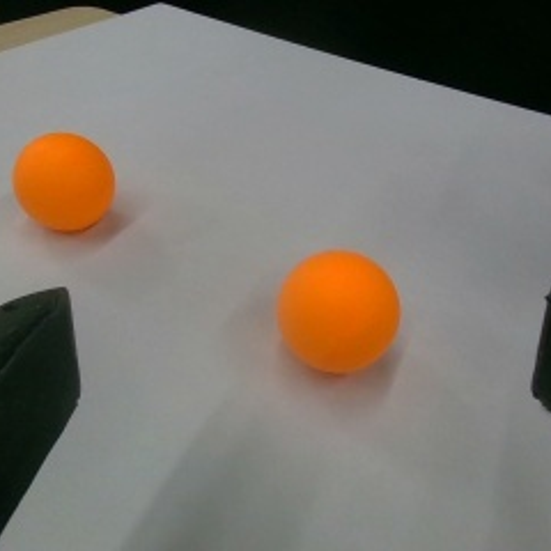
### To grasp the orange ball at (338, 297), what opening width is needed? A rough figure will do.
4 centimeters

